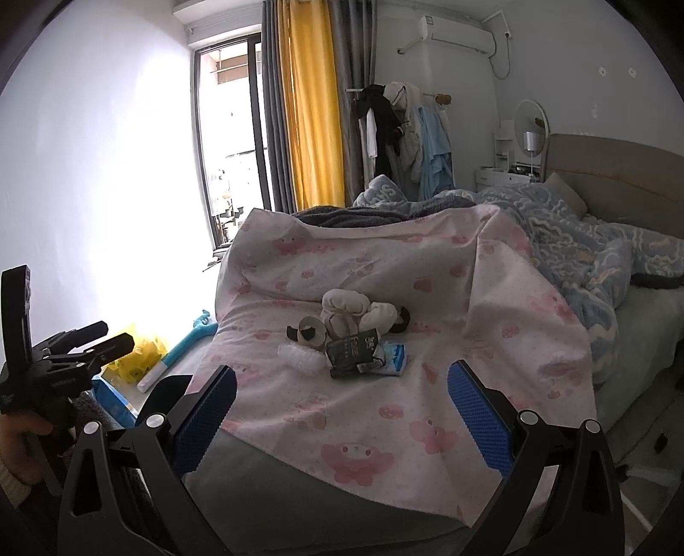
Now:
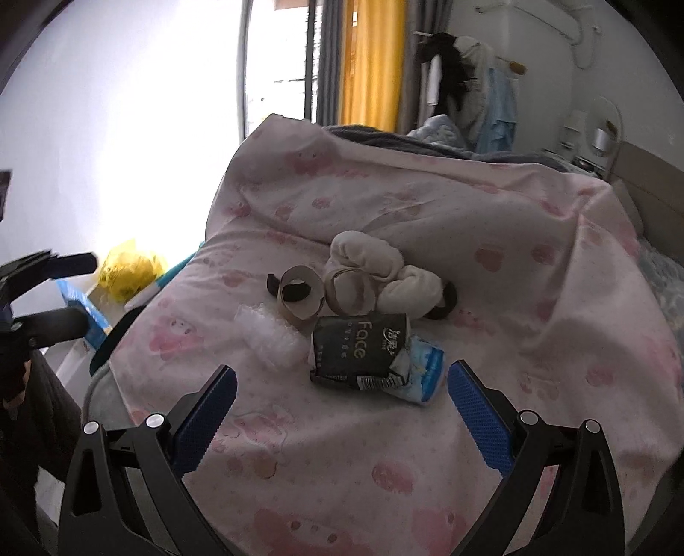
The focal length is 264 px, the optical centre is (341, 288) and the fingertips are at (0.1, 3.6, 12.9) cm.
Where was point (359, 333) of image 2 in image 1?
[352, 343]
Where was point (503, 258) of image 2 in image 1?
[432, 282]
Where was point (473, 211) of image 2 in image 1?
[406, 259]
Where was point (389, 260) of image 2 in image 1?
[360, 302]
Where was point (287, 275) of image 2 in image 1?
[301, 324]
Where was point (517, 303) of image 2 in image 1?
[451, 308]
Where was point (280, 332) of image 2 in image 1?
[308, 352]
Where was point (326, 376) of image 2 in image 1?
[340, 370]
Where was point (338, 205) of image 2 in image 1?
[319, 274]
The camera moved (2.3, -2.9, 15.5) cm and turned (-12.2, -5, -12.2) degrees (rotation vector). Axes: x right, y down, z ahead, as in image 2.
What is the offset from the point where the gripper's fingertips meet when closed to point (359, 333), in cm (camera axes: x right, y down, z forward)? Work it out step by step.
Match in image 1: (352, 343)
Lens distortion: small
With the camera's turn undone = (352, 343) rotated by (12.2, 5, 12.2) degrees = (369, 290)
Parallax in y = 290 - 333 = -43 px
Pixels from centre = 290 - 288 = 2 px
Depth = (focal length · move down - pixels from centre · move ahead) / parallax = (264 · (-2.9) - 2 · 15.5) / (-43) = (-765.6 - 31) / (-43) = -796.6 / (-43) = 18.5 cm
Right of the camera = (x - centre x) · depth / focal length = (359 - 341) · 18.5 / 264 = 1.3 cm
Down from the camera = (y - centre y) · depth / focal length = (333 - 288) · 18.5 / 264 = 3.2 cm
From the fingertips = (right, down, depth) - fingertips = (1.3, 3.2, 18.5) - (0.1, 3.6, 12.9) = (1.2, -0.4, 5.6) cm
If I closed now, would that point be between the fingertips? no
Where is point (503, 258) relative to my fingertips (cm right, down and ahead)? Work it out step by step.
Match in image 1: (432, 282)
Lens distortion: too large to triangulate
Depth ≈ 23.5 cm
Right of the camera ≈ 16.8 cm
Down from the camera ≈ -3.2 cm
From the fingertips = (right, down, depth) - fingertips = (16.8, -3.2, 23.5) - (0.1, 3.6, 12.9) = (16.7, -6.8, 10.6) cm
If I closed now, would that point be between the fingertips? no
